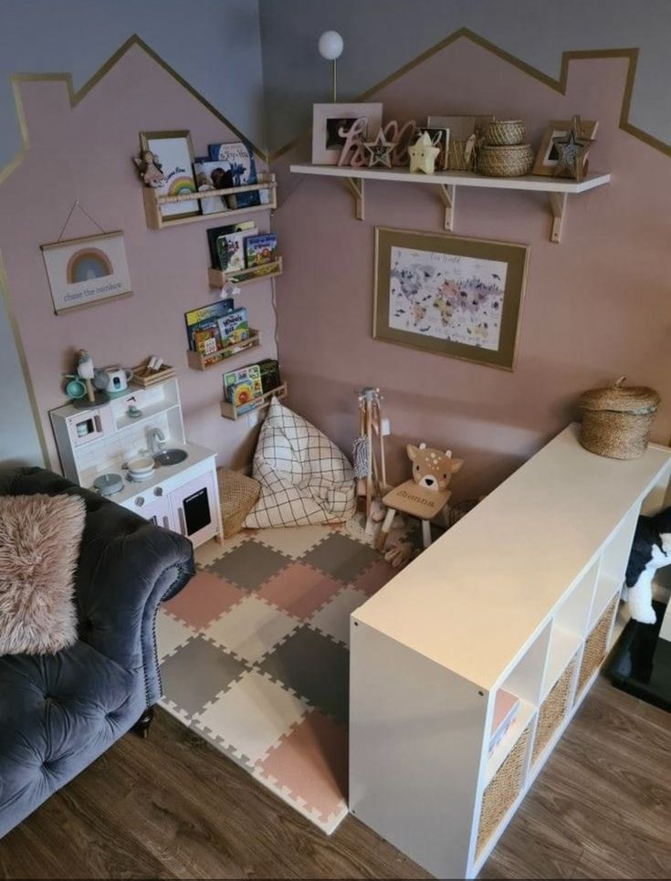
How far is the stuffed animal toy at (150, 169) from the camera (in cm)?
265.6
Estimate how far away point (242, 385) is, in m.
3.42
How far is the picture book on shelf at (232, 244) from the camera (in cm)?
308.6
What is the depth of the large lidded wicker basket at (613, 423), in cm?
236.5
